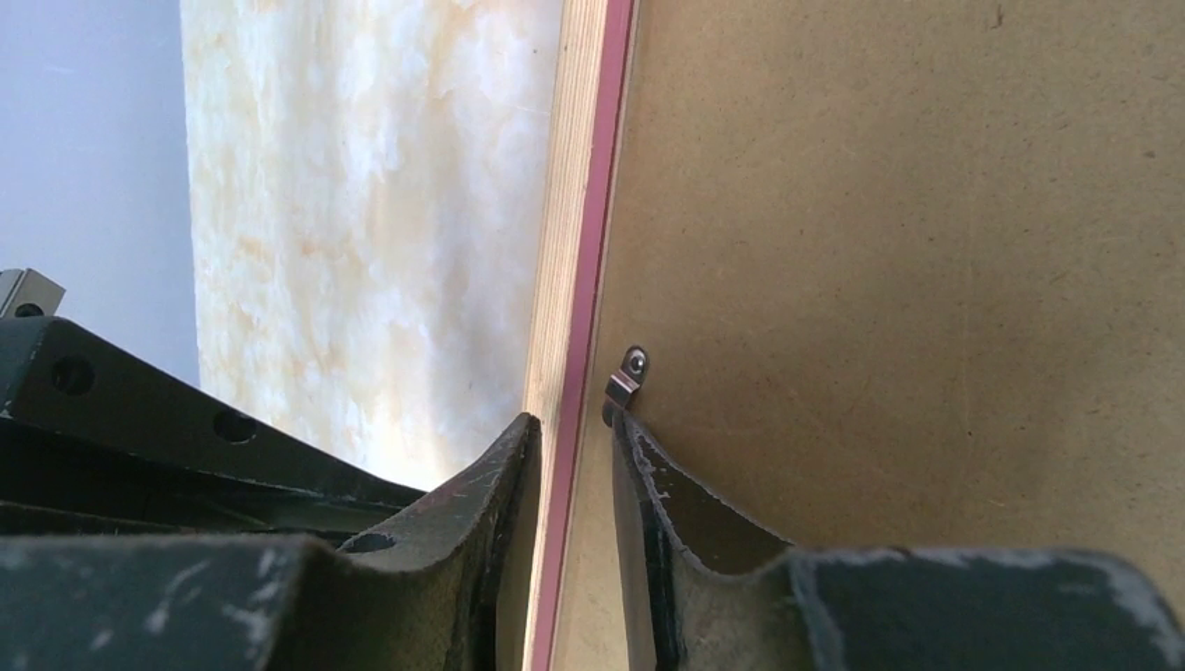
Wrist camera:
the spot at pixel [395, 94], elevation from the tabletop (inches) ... 0.0
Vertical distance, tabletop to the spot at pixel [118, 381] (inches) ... 4.1
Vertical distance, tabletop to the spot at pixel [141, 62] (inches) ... 0.7
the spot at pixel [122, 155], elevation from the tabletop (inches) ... 1.3
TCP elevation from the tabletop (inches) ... 0.8
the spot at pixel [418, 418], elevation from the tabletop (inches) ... 0.0
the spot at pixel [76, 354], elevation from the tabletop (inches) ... 4.3
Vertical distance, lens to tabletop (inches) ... 4.8
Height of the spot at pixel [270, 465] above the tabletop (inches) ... 3.1
